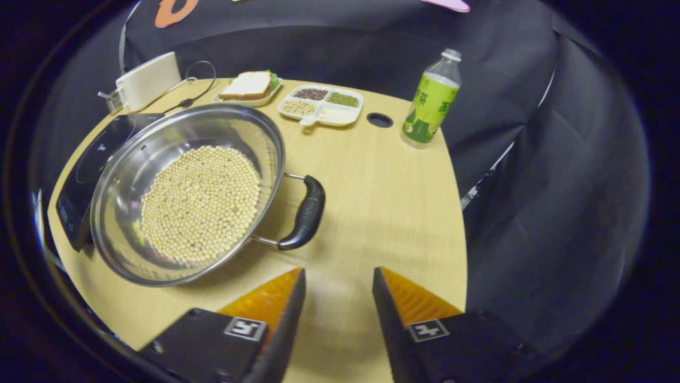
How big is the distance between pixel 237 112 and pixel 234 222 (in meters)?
0.178

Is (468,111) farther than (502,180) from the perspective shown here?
No

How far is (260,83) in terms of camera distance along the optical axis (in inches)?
15.47

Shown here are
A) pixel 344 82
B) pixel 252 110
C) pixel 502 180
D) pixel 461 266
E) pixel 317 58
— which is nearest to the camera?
pixel 461 266

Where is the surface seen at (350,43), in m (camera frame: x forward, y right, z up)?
(0.466, 0.032, 0.492)

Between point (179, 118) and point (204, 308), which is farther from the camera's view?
point (179, 118)

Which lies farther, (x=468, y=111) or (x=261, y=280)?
(x=468, y=111)

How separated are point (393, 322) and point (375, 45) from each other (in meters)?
0.678

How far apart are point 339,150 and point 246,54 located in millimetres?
568

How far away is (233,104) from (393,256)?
1.059 ft

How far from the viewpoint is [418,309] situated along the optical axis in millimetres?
85

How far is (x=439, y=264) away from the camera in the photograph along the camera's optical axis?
0.224 meters

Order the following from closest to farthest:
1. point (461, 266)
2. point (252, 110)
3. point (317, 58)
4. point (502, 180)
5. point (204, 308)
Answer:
point (204, 308) → point (461, 266) → point (252, 110) → point (317, 58) → point (502, 180)

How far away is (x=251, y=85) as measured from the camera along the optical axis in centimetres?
38.5

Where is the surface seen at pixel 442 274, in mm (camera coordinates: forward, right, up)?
(215, 126, -115)

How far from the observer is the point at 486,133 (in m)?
0.605

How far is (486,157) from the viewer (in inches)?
27.03

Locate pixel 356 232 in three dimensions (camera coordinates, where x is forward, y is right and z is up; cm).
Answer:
(24.1, 2.0, -5.6)

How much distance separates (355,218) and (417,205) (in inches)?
3.70

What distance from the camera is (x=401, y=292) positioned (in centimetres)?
10.6

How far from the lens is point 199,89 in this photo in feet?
1.442

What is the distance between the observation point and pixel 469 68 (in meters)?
0.442

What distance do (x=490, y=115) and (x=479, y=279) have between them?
699 mm
